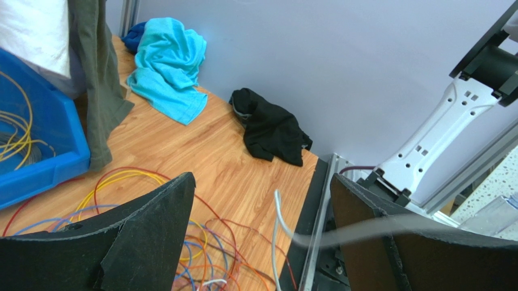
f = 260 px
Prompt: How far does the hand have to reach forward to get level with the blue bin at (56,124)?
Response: Roughly 143 millimeters.

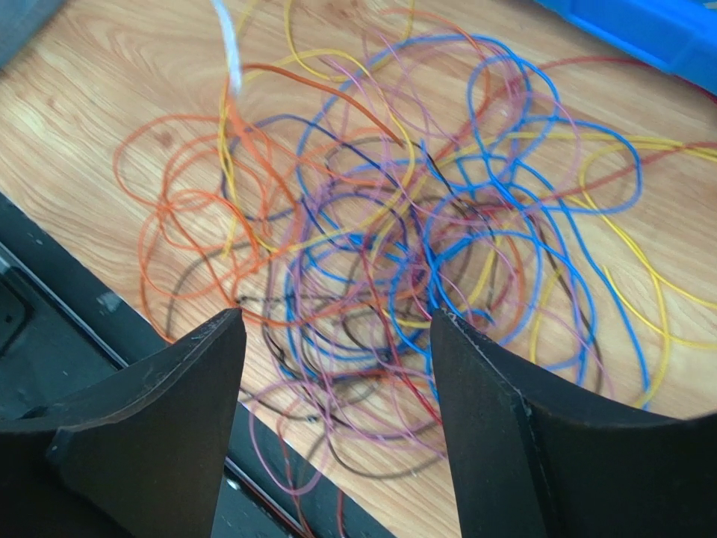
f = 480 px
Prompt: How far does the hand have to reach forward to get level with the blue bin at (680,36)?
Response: Roughly 166 millimeters.

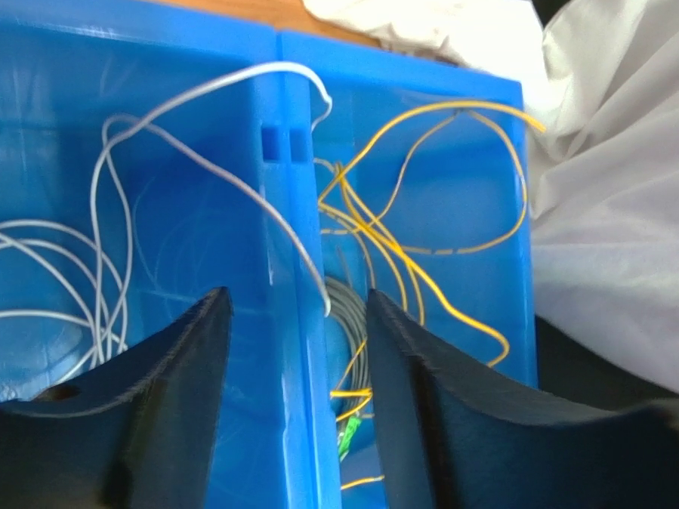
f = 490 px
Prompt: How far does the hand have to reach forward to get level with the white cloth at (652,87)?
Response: Roughly 190 millimeters.

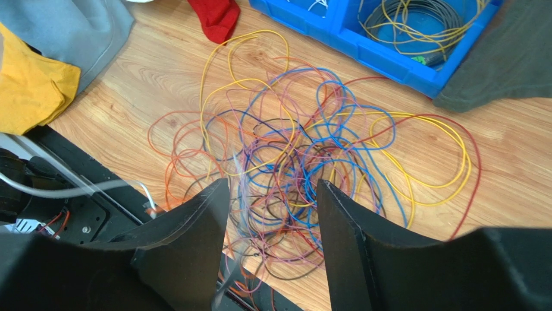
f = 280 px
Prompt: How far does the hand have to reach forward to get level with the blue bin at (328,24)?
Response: Roughly 272 millimeters.

